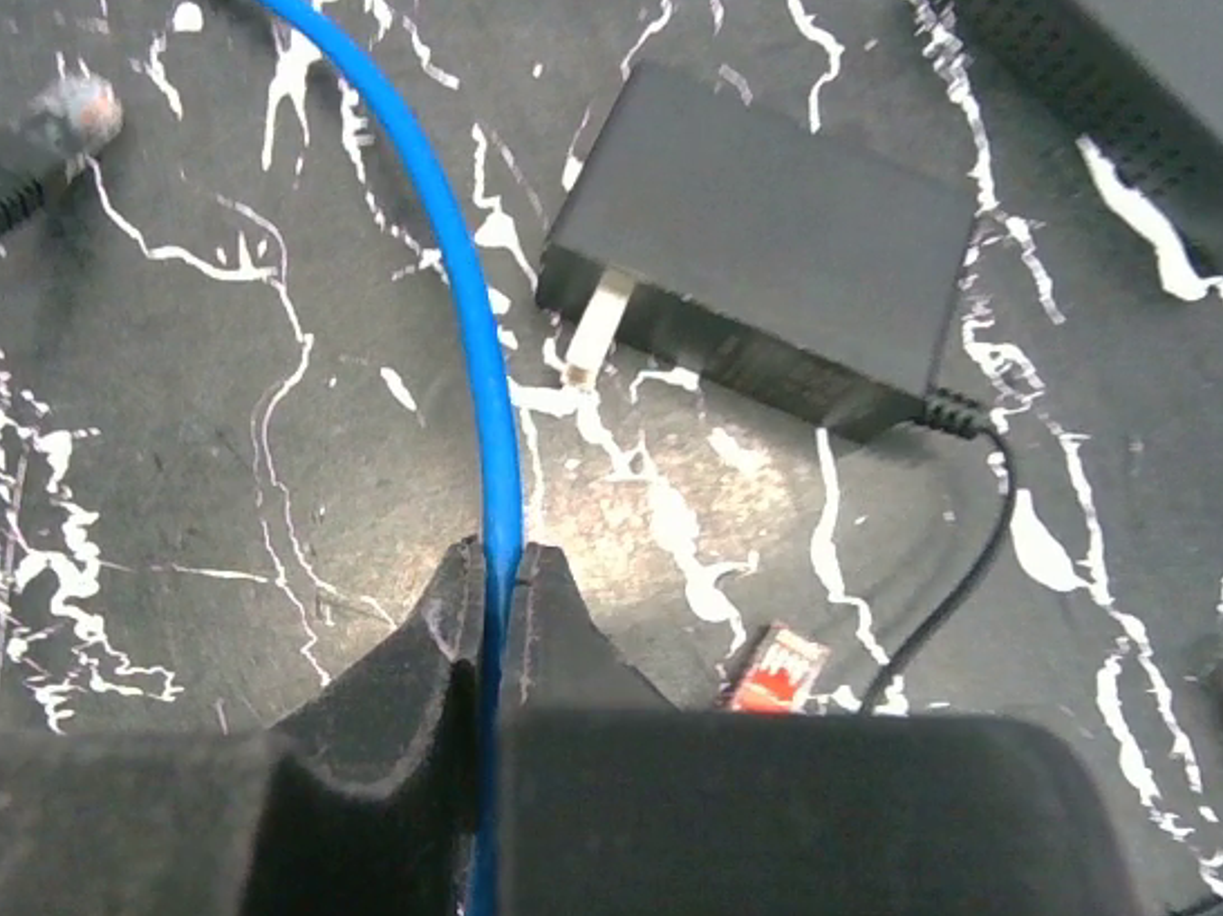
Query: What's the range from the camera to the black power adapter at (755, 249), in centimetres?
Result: 17.3
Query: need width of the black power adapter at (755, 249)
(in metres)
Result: 0.072
